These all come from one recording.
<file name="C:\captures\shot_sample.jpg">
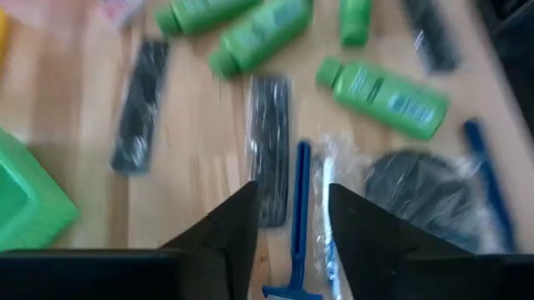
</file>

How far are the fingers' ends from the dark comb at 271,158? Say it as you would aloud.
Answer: Ten centimetres.
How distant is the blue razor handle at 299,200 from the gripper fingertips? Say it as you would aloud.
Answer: Nine centimetres.
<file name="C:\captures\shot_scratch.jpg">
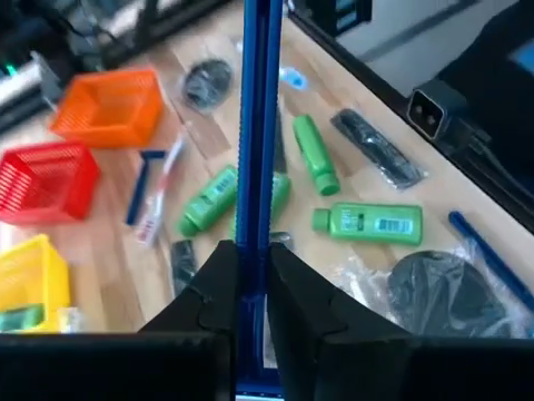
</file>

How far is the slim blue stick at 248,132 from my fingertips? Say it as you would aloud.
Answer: Four centimetres.
